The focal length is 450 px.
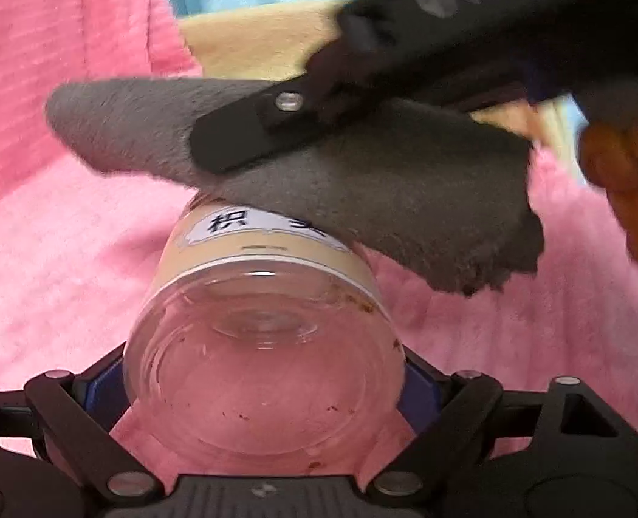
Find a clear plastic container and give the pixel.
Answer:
[266,365]

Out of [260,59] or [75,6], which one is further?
[260,59]

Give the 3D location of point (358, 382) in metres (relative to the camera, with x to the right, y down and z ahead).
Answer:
(0.010, 0.031, 0.114)

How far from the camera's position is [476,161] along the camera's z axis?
0.424 feet

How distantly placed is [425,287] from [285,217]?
13.9 centimetres

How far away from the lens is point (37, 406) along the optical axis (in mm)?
77

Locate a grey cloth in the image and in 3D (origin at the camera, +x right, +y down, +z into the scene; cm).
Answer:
(387, 189), at (2.0, -2.0, 13.0)

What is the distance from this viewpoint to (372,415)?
116 mm

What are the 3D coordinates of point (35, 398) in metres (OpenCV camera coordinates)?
(-0.058, 0.029, 0.080)

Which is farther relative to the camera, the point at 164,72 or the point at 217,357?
the point at 164,72

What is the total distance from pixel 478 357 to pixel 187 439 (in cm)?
14.1

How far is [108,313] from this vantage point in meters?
0.240

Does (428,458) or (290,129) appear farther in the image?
(290,129)

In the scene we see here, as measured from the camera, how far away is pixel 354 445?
4.60 inches

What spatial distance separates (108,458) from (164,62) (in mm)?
571

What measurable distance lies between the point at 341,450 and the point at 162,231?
0.245 metres

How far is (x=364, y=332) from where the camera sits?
0.366ft

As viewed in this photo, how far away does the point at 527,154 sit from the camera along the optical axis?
0.420 ft

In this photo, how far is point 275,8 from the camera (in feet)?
1.719
